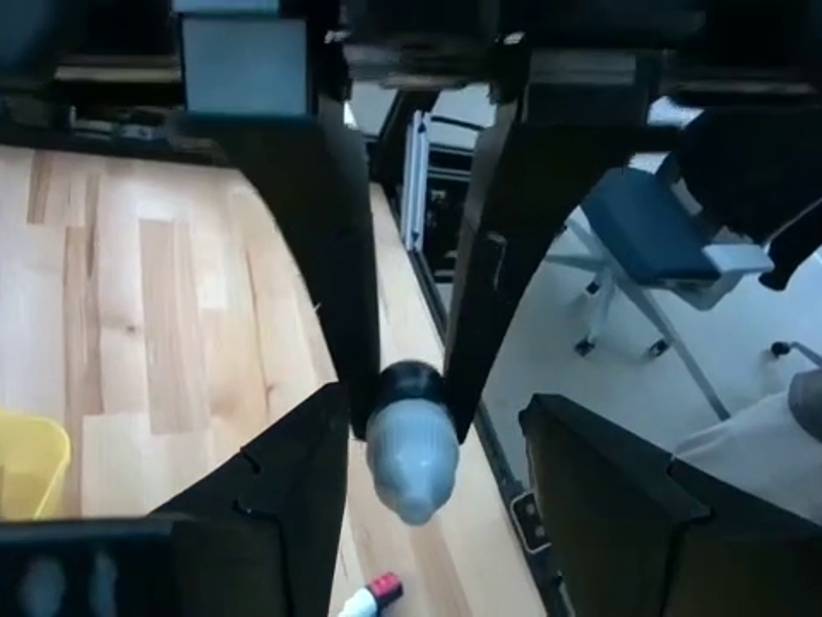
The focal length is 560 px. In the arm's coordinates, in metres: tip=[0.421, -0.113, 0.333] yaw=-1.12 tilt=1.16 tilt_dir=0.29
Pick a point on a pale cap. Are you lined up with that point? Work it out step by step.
Pale cap: pixel (411, 455)
Going straight down, the gripper lands at: (445, 410)
Error right in the picture ≈ -0.008 m
Error up in the picture ≈ -0.013 m
Picture right, in the arm's axes = (cos(yaw), sin(yaw)) = (cos(-1.12), sin(-1.12)) = (0.436, -0.900)
Picture up, in the arm's axes = (-sin(yaw), cos(yaw)) = (0.900, 0.436)
Move = error right * picture right + error up * picture up = -0.008 * (0.436, -0.900) + (-0.013) * (0.900, 0.436) = (-0.015, 0.002) m
Target = tip + move = (0.421, -0.113) + (-0.015, 0.002) = (0.406, -0.111) m
Distance to move = sqrt((-0.015)^2 + 0.002^2) = 0.015 m
Lined up (within 0.02 m)? 0.015 < 0.02, so yes
